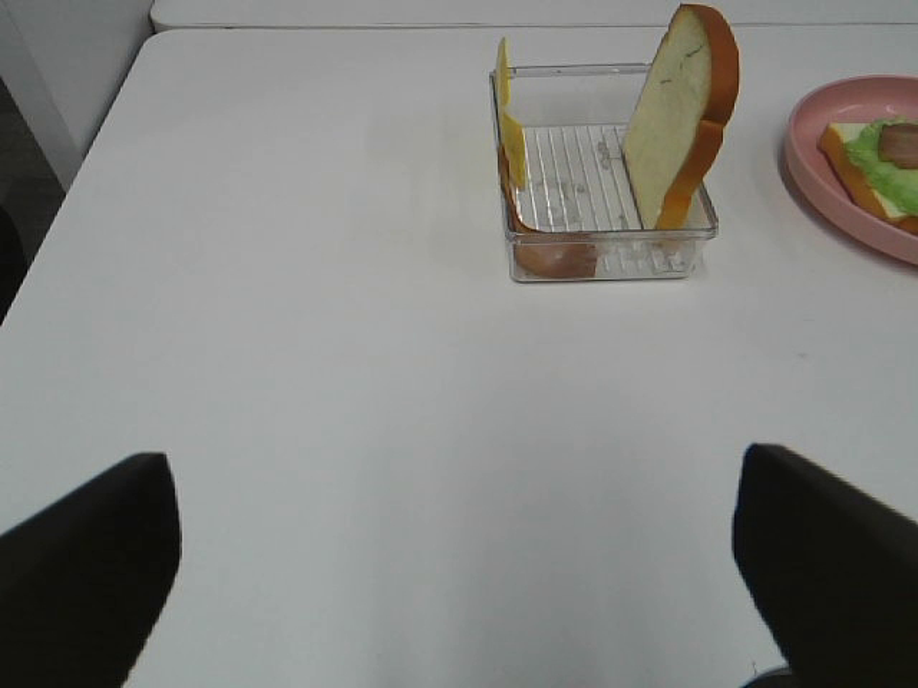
[request] distance from camera to the bread located at (683, 111)?
(A) 83.5cm
(B) 44.9cm
(C) 24.2cm
[reply] B
[request] sideways and vertical correction to aim the gripper at the bread located at (683, 111)?
(A) left by 14.9cm / up by 3.2cm
(B) right by 14.9cm / down by 3.2cm
(C) left by 14.9cm / down by 3.2cm
(D) right by 14.9cm / up by 3.2cm
[reply] D
